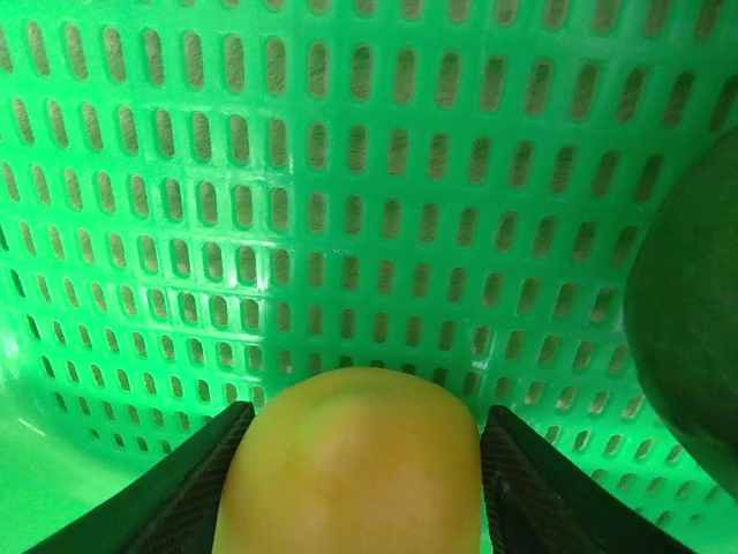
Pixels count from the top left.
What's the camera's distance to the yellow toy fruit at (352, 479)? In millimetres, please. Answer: around 67 mm
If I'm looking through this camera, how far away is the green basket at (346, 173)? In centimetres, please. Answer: around 7.8 cm
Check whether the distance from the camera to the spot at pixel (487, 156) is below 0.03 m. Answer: no
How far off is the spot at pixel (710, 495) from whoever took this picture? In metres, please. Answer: around 0.104 m
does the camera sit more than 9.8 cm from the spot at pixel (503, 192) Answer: no
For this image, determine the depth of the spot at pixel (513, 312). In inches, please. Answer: around 3.4 in
